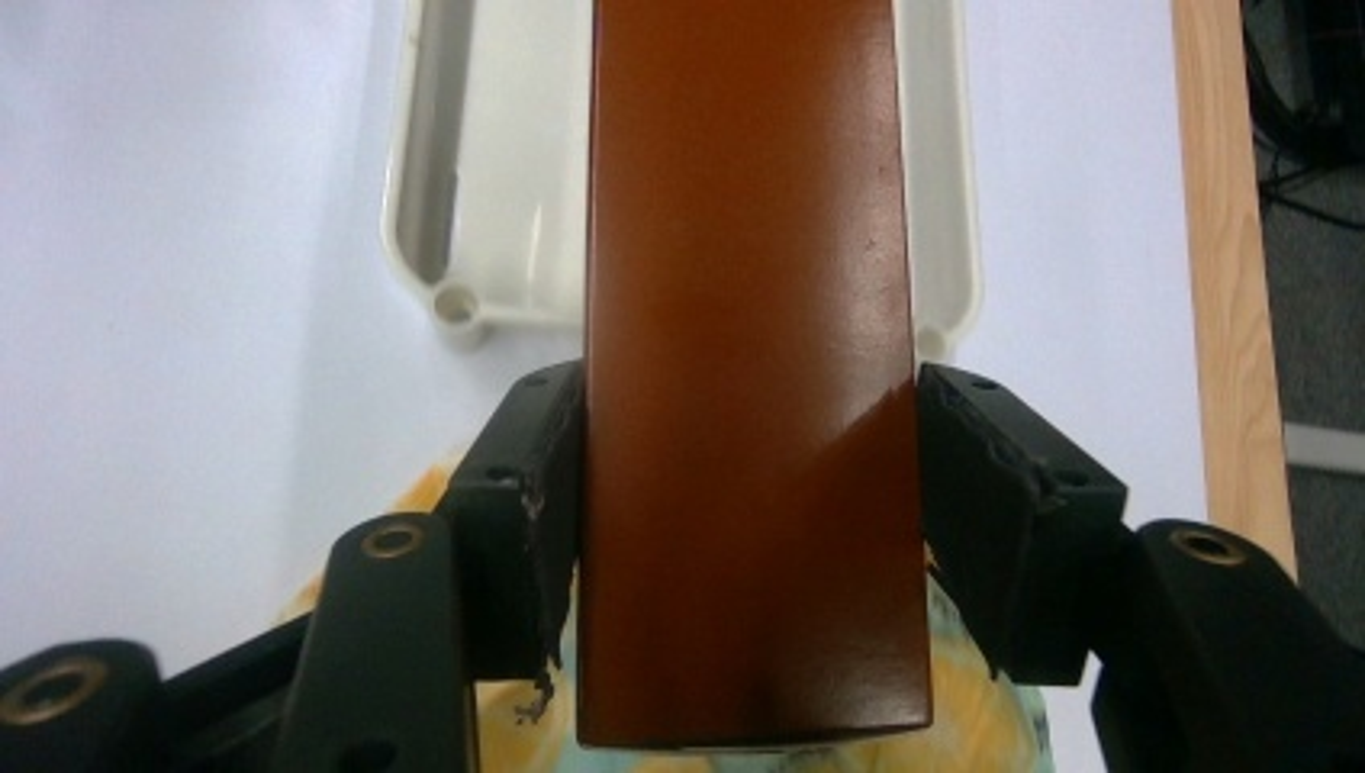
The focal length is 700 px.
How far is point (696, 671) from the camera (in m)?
0.08
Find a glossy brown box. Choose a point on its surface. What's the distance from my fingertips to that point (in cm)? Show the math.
Where the fingertips would meet: pixel (736, 426), depth ≈ 11.2 cm
Glossy brown box: pixel (748, 372), depth ≈ 8.4 cm
Ahead = object depth - fingertip depth = 8.4 - 11.2 = -2.8 cm
Right of the fingertips ≈ -0.1 cm
Down from the fingertips ≈ -0.8 cm
Straight-line distance = sqrt(ahead^2 + right^2 + down^2) = sqrt((-2.8)^2 + (-0.1)^2 + (-0.8)^2) = 2.9 cm
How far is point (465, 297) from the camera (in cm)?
20.9
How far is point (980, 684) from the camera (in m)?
0.21
